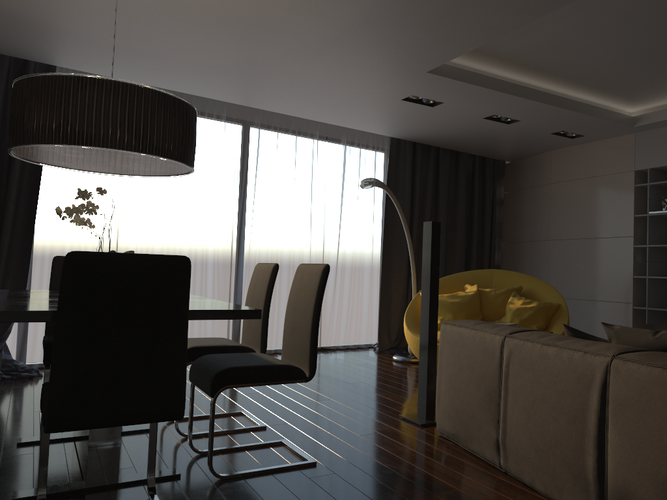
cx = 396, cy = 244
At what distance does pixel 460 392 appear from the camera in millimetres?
2992

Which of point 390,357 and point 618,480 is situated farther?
point 390,357

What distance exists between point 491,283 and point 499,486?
11.2 feet

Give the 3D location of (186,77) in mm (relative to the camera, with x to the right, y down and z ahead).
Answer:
(-1755, -1394, 4795)

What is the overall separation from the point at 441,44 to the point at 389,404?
8.29 feet

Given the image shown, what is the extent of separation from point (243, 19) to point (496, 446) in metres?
2.93

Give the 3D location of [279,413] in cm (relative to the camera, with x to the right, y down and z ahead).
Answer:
(-75, 109, 369)

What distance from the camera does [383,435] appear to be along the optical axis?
3.27 m

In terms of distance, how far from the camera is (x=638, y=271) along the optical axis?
6.04 meters

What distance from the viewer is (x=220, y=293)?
5.89 metres

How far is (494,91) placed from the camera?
4.87 m

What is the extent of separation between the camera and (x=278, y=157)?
20.7 feet

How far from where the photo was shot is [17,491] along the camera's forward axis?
2.27 metres

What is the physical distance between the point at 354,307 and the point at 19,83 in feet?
15.7

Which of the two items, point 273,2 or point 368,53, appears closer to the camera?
point 273,2

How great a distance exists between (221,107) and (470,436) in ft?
14.4

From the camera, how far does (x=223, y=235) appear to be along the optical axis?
19.3 ft

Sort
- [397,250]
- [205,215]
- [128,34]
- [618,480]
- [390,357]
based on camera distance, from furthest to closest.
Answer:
[397,250], [390,357], [205,215], [128,34], [618,480]

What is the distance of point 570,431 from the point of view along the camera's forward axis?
2205mm

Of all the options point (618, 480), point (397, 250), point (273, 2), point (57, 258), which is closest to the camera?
point (618, 480)

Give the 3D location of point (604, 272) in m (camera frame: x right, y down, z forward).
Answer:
(2.28, 0.31, 6.30)

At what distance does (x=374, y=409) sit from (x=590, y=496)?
1981mm

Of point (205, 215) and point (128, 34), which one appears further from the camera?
point (205, 215)
